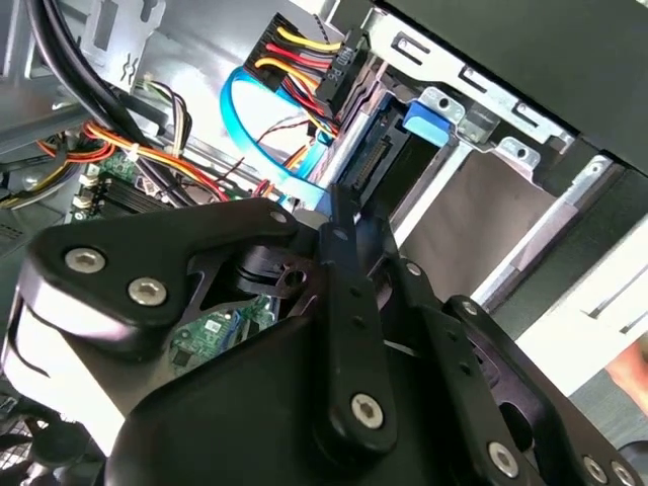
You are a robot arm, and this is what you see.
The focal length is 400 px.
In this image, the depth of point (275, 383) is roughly 7 cm.
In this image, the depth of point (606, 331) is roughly 39 cm.
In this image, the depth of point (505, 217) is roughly 20 cm.
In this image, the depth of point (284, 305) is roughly 12 cm.
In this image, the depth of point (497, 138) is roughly 15 cm.
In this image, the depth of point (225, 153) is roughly 32 cm.
